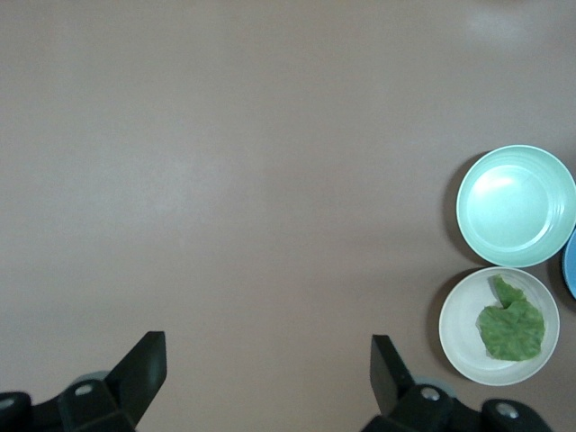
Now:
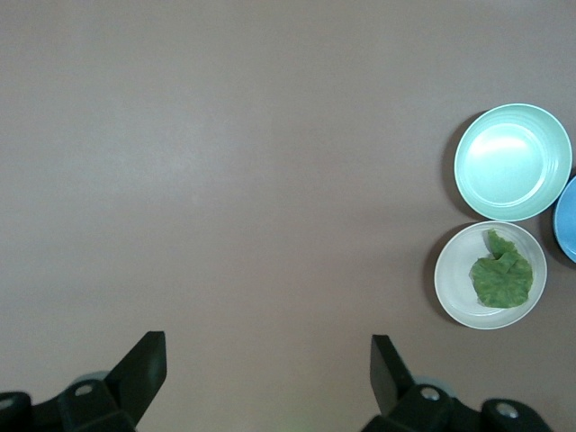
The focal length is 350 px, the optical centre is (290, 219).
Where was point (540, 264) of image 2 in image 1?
[552, 313]
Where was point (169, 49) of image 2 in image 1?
[159, 87]
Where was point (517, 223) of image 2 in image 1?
[524, 269]
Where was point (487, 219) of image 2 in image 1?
[492, 264]
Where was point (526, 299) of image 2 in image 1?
[538, 351]
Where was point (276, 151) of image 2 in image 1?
[269, 192]
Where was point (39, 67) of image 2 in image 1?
[22, 104]
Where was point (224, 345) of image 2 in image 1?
[210, 402]
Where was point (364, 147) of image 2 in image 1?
[361, 188]
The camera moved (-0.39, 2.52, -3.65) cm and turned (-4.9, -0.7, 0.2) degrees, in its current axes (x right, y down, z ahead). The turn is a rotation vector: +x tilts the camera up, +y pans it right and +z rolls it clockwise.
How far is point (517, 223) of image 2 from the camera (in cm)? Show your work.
In image 1: (524, 269)
Lens distortion: small
With the camera's turn undone = (524, 269) rotated by (4.9, 0.7, -0.2) degrees = (528, 238)
Shift in y = 238 − 223 = 15 px
Pixels from centre = 238 − 219 = 19 px
Depth = (focal length × move down − pixels from centre × move ahead) / shift = (350 × 2.52 − 19 × (-3.65)) / 15 = (882 − (-69.35)) / 15 = 951.35 / 15 = 63.4 cm
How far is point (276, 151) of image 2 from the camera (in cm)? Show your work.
In image 1: (269, 192)
Lens distortion: small
With the camera's turn undone = (269, 192) rotated by (4.9, 0.7, -0.2) degrees = (273, 162)
Shift in y = 162 − 151 = 11 px
Pixels from centre = 162 − 219 = -57 px
Depth = (focal length × move down − pixels from centre × move ahead) / shift = (350 × 2.52 − (-57) × (-3.65)) / 11 = (882 − 208.05) / 11 = 673.95 / 11 = 61.3 cm
